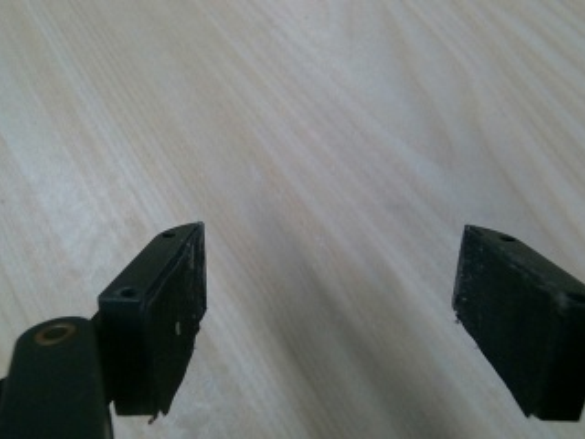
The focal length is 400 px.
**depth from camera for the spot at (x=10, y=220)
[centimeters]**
That's 14.6 centimeters.

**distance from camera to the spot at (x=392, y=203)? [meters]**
Somewhere near 0.140 meters.

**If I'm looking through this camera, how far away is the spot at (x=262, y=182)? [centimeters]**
Its depth is about 14.4 centimeters.

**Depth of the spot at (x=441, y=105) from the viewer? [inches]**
5.8 inches.

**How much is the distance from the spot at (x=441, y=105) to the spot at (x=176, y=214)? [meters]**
I'd say 0.105 meters.

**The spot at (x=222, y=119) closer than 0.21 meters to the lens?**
Yes.

